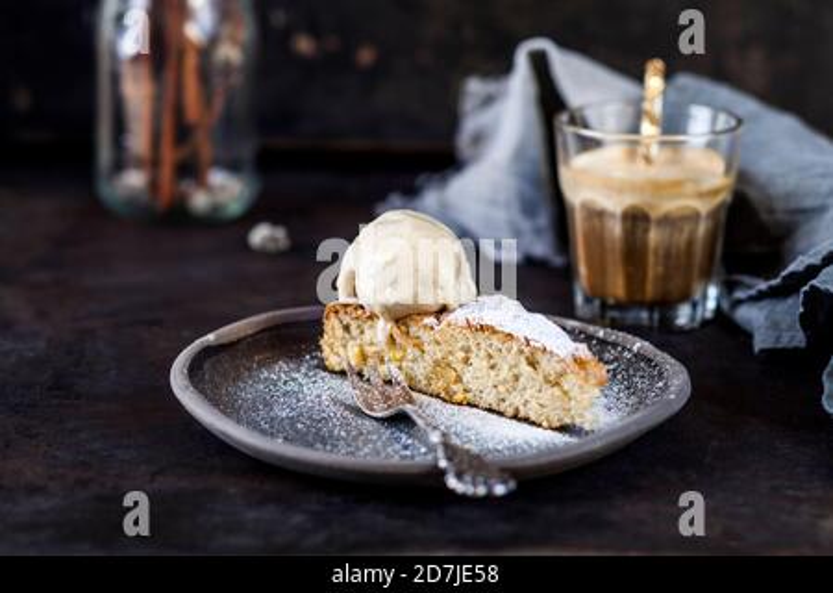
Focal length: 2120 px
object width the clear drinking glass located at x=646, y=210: 3.0 in
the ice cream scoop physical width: 2.2 in
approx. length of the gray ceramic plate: 7.9 in
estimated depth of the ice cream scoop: 35.3 in
